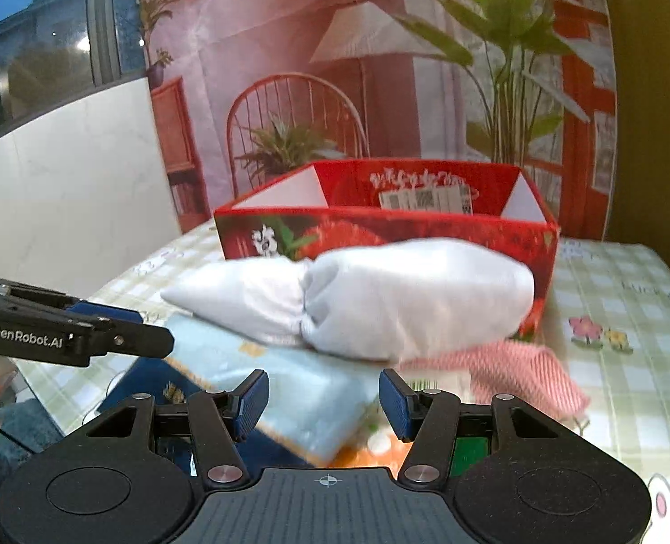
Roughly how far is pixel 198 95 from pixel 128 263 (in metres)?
0.715

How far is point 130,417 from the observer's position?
0.237ft

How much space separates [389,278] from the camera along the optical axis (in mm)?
190

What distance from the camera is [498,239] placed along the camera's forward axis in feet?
0.727

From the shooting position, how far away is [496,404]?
80mm

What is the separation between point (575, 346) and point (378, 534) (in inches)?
12.95

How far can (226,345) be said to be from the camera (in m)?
0.223

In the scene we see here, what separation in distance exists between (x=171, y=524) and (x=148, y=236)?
134.9cm

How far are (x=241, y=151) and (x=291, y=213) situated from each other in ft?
2.200

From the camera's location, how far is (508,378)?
0.660 feet

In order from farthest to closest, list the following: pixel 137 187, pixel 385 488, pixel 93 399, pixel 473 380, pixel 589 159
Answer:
pixel 137 187, pixel 589 159, pixel 93 399, pixel 473 380, pixel 385 488

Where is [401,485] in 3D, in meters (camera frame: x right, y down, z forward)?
(0.013, 0.039, 0.052)

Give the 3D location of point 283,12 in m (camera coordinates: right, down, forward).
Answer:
(-0.112, -0.611, 0.602)

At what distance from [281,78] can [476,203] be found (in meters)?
0.552

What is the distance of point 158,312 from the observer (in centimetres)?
41.7

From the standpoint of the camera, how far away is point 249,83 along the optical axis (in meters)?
0.740

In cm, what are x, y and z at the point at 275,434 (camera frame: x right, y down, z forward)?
(-3.4, 9.3, 17.3)

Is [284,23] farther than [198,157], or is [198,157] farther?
[198,157]

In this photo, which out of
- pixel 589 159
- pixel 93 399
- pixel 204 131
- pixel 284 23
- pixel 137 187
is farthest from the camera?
pixel 137 187

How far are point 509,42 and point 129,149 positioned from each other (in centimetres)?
122.8

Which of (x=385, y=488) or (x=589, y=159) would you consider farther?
(x=589, y=159)

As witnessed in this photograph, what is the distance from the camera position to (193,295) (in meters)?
0.256
